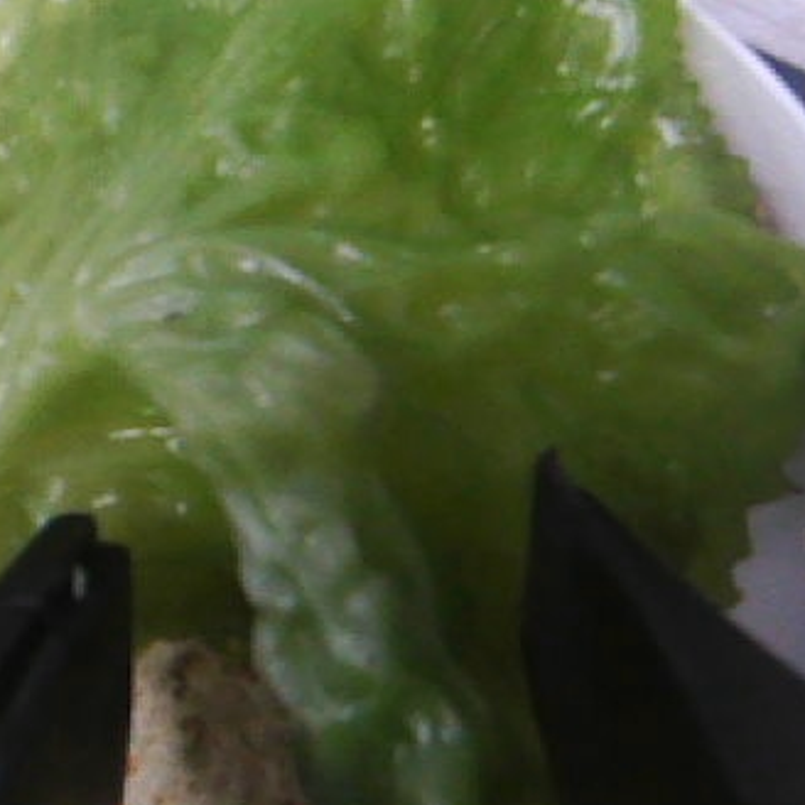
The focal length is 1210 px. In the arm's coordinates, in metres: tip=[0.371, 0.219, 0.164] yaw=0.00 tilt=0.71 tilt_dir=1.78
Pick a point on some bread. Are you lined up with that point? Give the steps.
Bread: at (214, 801)
Spot straight below the gripper: (328, 595)
Error right in the picture ~ -0.018 m
Error up in the picture ~ -0.020 m
Picture right, in the arm's axes = (cos(yaw), sin(yaw)) = (cos(0.00), sin(0.00)) = (1.000, 0.000)
Picture up, in the arm's axes = (-sin(yaw), cos(yaw)) = (0.000, 1.000)
Move = error right * picture right + error up * picture up = -0.018 * (1.000, 0.000) + (-0.020) * (0.000, 1.000) = (-0.018, -0.020) m
Target = tip + move = (0.371, 0.219) + (-0.018, -0.020) = (0.353, 0.199) m
Distance to move = sqrt((-0.018)**2 + (-0.020)**2) = 0.027 m
Lined up (within 0.02 m)? 0.027 >= 0.02, so no
